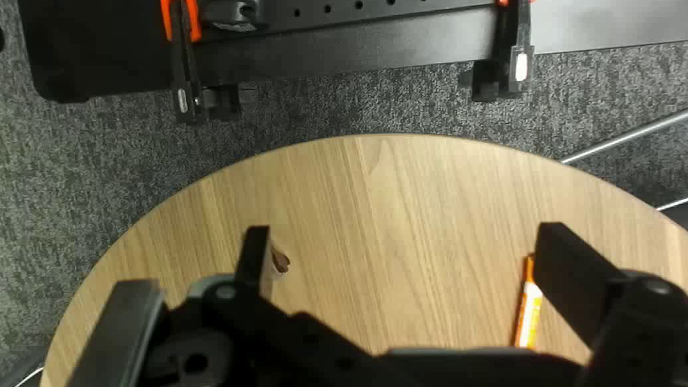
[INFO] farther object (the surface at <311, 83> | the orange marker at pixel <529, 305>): The surface at <311, 83>.
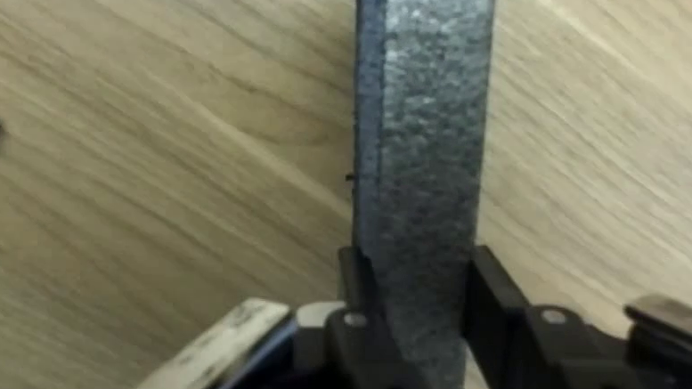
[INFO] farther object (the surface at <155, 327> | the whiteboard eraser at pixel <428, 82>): The surface at <155, 327>.
